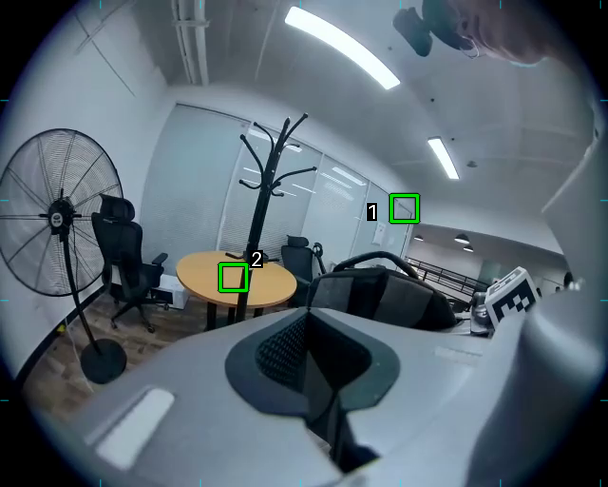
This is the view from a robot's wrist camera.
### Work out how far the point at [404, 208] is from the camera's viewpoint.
3.06 meters.

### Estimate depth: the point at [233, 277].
0.96 meters.

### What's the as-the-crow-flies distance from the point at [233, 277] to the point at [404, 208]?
3.78 meters.

